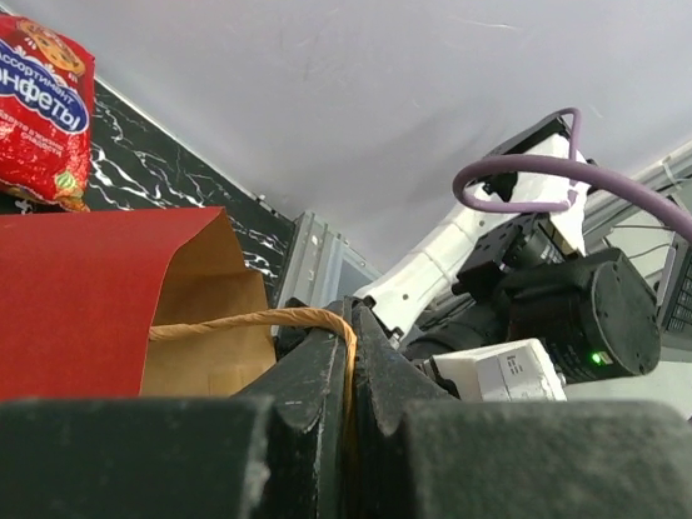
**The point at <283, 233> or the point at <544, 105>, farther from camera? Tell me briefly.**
It's the point at <283, 233>.

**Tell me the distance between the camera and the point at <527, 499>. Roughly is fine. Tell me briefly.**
It's about 3 centimeters away.

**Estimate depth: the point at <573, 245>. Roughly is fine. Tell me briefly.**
Looks like 35 centimeters.

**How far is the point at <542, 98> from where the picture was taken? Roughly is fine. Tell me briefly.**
Around 64 centimeters.

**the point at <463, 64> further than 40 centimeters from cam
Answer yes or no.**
yes

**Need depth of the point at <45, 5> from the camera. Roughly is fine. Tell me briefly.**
Looks like 62 centimeters.

